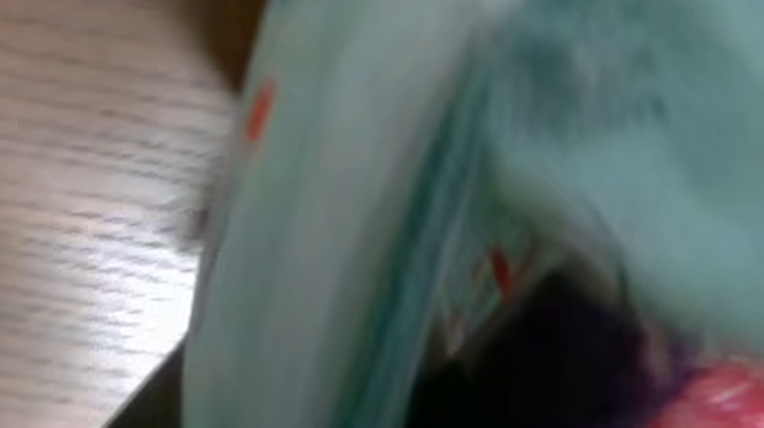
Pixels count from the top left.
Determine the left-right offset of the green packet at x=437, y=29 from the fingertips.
1.4 cm to the right
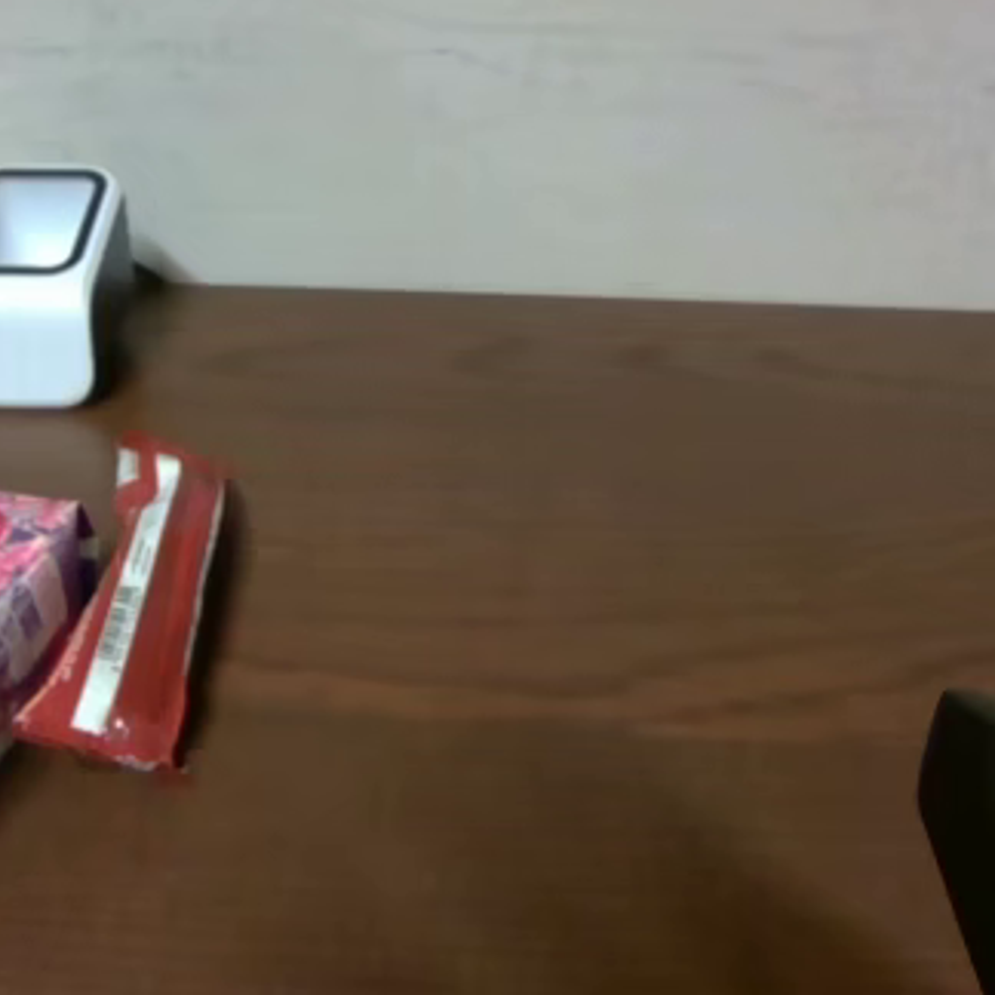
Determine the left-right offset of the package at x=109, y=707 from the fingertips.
8.5 cm to the left
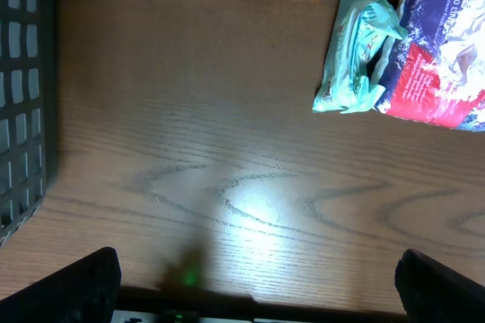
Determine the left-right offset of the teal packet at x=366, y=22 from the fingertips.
9.5 cm to the right
